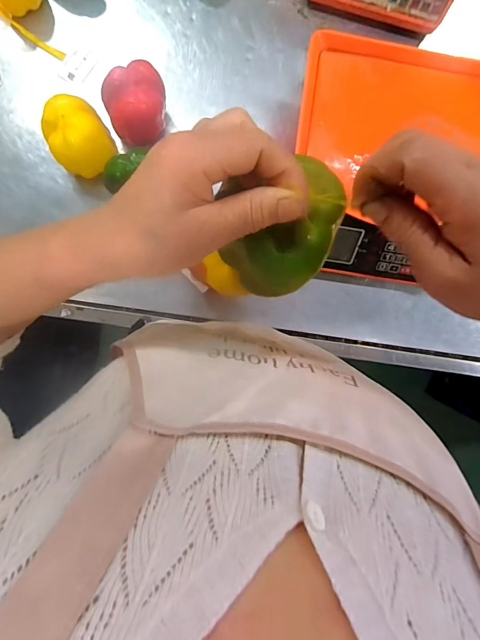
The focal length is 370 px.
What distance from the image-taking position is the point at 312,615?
0.176 meters

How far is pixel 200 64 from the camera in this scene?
0.492 m

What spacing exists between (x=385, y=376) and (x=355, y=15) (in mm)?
1239

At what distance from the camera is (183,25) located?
0.482m

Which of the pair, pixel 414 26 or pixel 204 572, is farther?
pixel 414 26

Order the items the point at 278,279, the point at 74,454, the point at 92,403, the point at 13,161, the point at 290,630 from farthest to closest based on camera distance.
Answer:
the point at 13,161 → the point at 278,279 → the point at 92,403 → the point at 74,454 → the point at 290,630

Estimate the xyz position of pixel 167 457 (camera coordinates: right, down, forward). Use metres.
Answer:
(-0.039, 0.066, 0.210)

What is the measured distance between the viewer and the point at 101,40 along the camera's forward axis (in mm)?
473

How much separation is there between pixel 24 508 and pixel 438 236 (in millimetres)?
238

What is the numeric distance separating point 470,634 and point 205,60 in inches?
24.38

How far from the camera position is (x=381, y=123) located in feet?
1.406

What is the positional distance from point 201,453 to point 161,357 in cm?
7.4

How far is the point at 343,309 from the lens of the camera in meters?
0.563

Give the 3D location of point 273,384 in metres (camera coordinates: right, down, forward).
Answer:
(0.021, 0.037, 0.262)

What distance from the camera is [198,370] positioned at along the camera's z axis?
0.855 feet

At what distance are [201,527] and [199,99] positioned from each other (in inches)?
20.64

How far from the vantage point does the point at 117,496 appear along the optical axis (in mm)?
187

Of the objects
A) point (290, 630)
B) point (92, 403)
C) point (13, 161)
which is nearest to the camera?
point (290, 630)

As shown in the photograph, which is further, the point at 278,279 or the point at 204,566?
the point at 278,279

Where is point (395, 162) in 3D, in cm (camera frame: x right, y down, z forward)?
(7.7, -8.1, 17.6)

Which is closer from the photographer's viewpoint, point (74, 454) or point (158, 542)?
point (158, 542)

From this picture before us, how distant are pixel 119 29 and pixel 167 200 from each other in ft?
1.631

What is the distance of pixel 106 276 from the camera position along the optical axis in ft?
0.713
